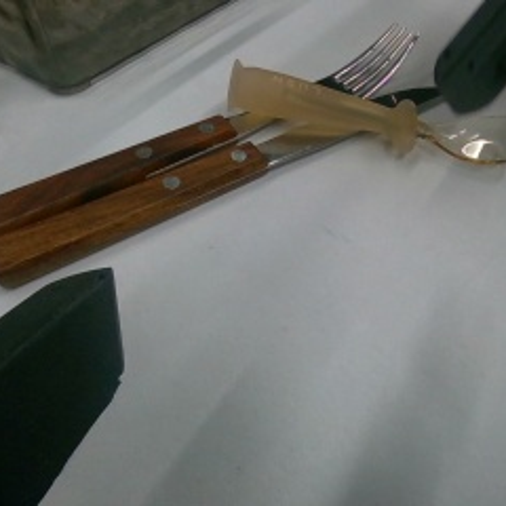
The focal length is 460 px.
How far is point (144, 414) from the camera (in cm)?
12.2
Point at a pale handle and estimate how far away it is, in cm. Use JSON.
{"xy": [270, 93], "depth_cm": 18.3}
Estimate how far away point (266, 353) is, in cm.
13.6
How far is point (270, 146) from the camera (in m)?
0.18
